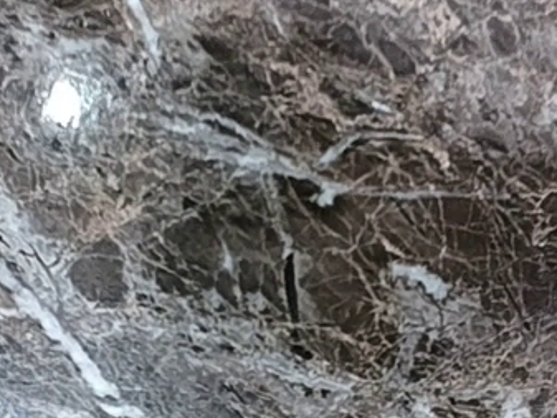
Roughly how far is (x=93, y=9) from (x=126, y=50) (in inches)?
0.64

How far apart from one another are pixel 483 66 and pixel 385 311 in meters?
0.07

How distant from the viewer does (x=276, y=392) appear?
137 millimetres

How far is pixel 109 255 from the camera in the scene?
0.14 meters

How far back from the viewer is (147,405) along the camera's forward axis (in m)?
0.14

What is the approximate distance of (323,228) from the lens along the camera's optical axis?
13.7 centimetres

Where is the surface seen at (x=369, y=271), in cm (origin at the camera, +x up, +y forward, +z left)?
(-1.5, 13.6, -2.2)

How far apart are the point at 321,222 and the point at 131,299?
0.169 ft

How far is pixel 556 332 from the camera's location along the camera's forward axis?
133 millimetres

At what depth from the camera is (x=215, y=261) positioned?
13.8cm

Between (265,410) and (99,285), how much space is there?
0.173 ft

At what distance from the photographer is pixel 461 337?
0.442 ft

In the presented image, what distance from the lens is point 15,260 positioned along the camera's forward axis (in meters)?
0.14

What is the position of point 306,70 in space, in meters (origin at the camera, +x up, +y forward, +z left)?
(0.035, 0.138, -0.007)

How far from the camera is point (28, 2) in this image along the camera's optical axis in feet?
0.47

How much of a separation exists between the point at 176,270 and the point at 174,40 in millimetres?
58

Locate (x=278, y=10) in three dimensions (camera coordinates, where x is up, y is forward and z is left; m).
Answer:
(0.051, 0.139, 0.000)

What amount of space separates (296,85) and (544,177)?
0.221 feet
